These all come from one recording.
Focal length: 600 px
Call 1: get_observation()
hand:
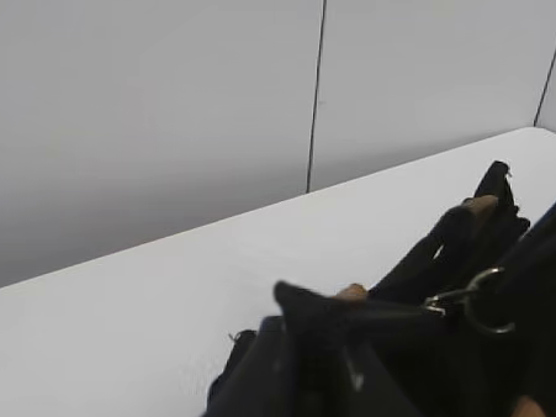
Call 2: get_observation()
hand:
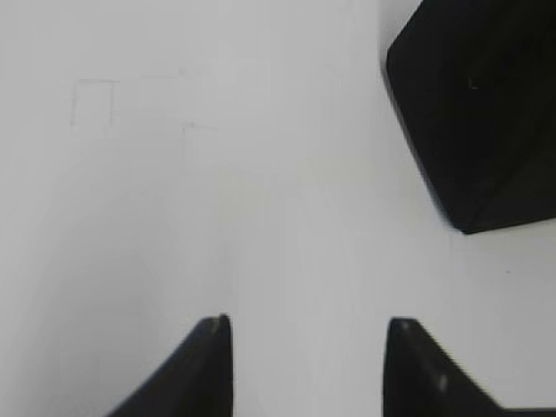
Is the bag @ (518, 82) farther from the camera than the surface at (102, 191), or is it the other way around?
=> surface at (102, 191)
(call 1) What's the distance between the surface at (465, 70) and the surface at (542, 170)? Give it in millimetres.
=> 160
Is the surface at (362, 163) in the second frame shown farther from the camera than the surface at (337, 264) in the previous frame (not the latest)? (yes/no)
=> No
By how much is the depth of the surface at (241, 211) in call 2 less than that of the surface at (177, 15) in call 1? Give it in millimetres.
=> 139
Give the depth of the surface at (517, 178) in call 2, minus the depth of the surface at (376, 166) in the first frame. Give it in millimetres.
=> -430
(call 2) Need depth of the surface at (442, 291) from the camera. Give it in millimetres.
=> 396
